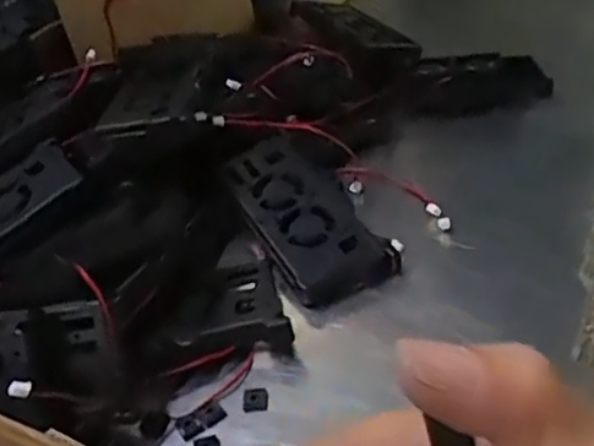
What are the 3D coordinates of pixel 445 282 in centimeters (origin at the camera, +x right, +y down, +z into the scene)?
(9.2, 3.7, 45.6)

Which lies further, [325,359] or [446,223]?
[446,223]

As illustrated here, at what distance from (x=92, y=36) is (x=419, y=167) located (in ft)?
1.141

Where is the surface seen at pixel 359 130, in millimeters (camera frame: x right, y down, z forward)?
(50, -74, 588)

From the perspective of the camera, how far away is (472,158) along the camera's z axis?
1.800 ft

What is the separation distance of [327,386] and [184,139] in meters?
0.215

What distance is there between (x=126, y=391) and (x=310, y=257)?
5.61 inches

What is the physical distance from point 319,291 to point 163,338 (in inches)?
3.97

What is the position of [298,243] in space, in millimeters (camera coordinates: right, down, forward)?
(1, 13, 486)

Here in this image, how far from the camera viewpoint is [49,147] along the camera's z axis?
0.508 meters

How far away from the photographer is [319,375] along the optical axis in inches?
16.66

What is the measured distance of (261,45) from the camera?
0.660 metres

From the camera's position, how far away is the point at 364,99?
60.4cm

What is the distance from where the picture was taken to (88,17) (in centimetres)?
68.3

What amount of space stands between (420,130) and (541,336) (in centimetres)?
23.5

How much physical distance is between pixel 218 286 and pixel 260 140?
0.140 m

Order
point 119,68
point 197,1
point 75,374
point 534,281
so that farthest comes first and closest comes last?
point 197,1 > point 119,68 > point 534,281 > point 75,374

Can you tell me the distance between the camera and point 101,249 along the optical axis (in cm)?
42.5

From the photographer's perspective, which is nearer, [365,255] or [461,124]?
[365,255]

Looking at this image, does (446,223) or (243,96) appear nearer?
(446,223)

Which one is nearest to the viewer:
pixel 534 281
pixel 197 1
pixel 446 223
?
pixel 534 281

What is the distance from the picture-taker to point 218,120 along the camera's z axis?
55.3 centimetres

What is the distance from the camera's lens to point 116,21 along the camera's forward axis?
0.676 metres
